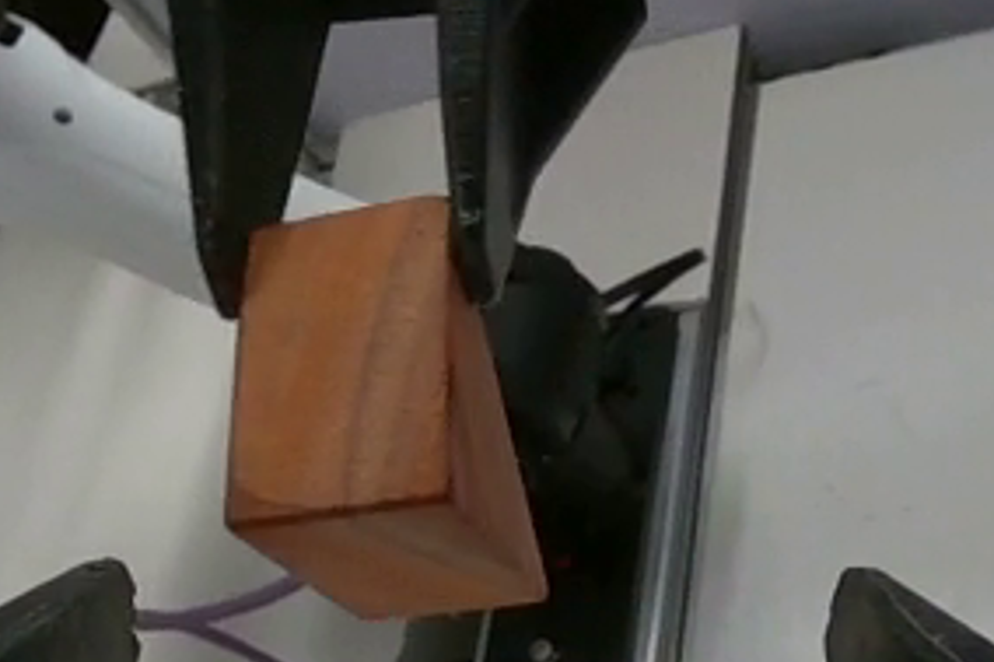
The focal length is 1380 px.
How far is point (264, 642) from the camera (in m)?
0.705
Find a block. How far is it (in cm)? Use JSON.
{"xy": [372, 460], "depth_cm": 16.1}
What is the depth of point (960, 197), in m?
0.644
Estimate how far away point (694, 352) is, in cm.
66.1
